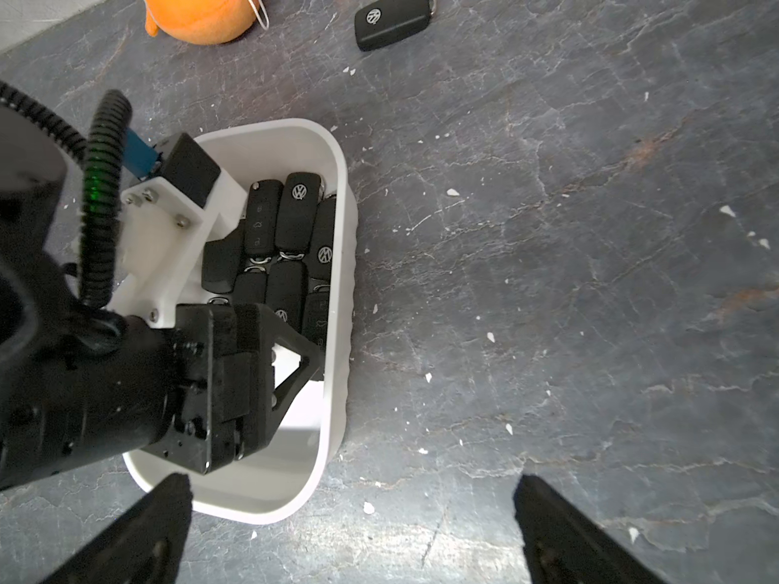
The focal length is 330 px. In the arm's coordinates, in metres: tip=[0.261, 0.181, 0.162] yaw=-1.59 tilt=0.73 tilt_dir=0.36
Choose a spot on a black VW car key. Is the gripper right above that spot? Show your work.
Black VW car key: pixel (287, 271)
Spot straight below the gripper: (428, 420)
Error right in the picture ≈ -0.104 m
Error up in the picture ≈ 0.105 m
Picture right, in the arm's axes = (cos(yaw), sin(yaw)) = (cos(-1.59), sin(-1.59)) = (-0.019, -1.000)
Picture up, in the arm's axes = (-sin(yaw), cos(yaw)) = (1.000, -0.019)
Move = error right × picture right + error up × picture up = -0.104 × (-0.019, -1.000) + 0.105 × (1.000, -0.019) = (0.107, 0.102) m
Goal = tip + move = (0.261, 0.181) + (0.107, 0.102) = (0.368, 0.283) m
Distance to move = √(0.107² + 0.102²) = 0.148 m
Lined up (within 0.02 m)? 0.148 ≥ 0.02, so no
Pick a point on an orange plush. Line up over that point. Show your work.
Orange plush: pixel (198, 21)
Spot straight below the gripper: (428, 420)
Error right in the picture ≈ -0.183 m
Error up in the picture ≈ 0.320 m
Picture right, in the arm's axes = (cos(yaw), sin(yaw)) = (cos(-1.59), sin(-1.59)) = (-0.019, -1.000)
Picture up, in the arm's axes = (-sin(yaw), cos(yaw)) = (1.000, -0.019)
Move = error right × picture right + error up × picture up = -0.183 × (-0.019, -1.000) + 0.320 × (1.000, -0.019) = (0.323, 0.177) m
Goal = tip + move = (0.261, 0.181) + (0.323, 0.177) = (0.584, 0.358) m
Distance to move = √(0.323² + 0.177²) = 0.368 m
Lined up already (within 0.02 m)? 0.368 ≥ 0.02, so no
